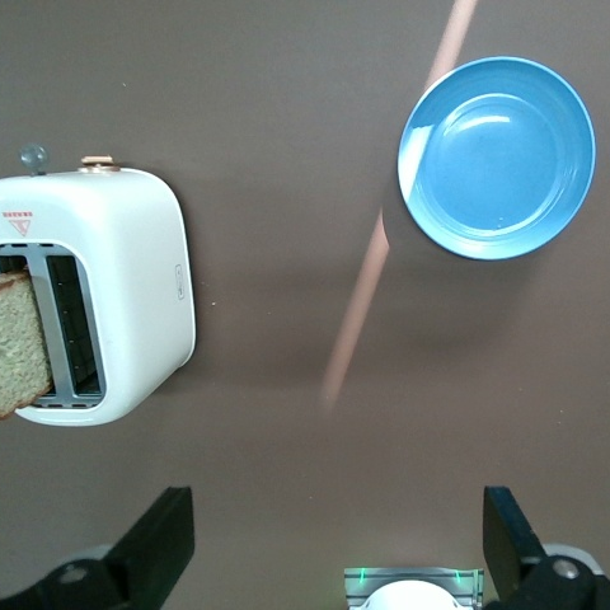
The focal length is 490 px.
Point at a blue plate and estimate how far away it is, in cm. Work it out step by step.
Pixel: (497, 155)
Opposite edges: (496, 57), (496, 259)
Size in pixels = 259 − 57 = 202 px
Actual size ≈ 19.8 cm
Depth = focal length × actual size ÷ size in pixels = 490 × 19.8 ÷ 202 = 48.0 cm
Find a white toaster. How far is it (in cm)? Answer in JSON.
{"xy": [120, 272], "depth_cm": 41.5}
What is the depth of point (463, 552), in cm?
67.3
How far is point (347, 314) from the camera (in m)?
0.576
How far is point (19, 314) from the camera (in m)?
0.402
